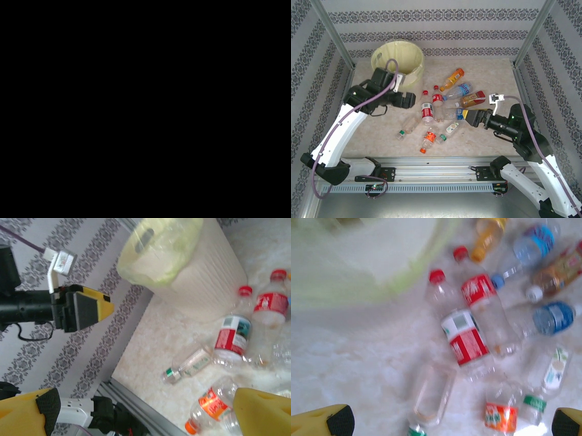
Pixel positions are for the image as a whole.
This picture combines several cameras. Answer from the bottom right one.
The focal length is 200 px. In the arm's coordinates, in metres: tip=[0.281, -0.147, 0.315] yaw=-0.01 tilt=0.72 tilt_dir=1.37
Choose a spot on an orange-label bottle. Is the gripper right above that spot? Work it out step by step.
Orange-label bottle: at (500, 416)
Going straight down, the gripper lands at: (425, 398)
Error right in the image ~ 0.125 m
Error up in the image ~ -0.028 m
Image right, in the arm's axes = (cos(yaw), sin(yaw)) = (cos(-0.01), sin(-0.01)) = (1.000, -0.010)
Image up, in the arm's axes = (-sin(yaw), cos(yaw)) = (0.010, 1.000)
Move = error right * image right + error up * image up = 0.125 * (1.000, -0.010) + (-0.028) * (0.010, 1.000) = (0.125, -0.029) m
New position = tip + move = (0.281, -0.147) + (0.125, -0.029) = (0.406, -0.176) m
Distance to move = sqrt(0.125**2 + (-0.029)**2) = 0.128 m
Lined up (within 0.02 m)? 0.128 >= 0.02, so no
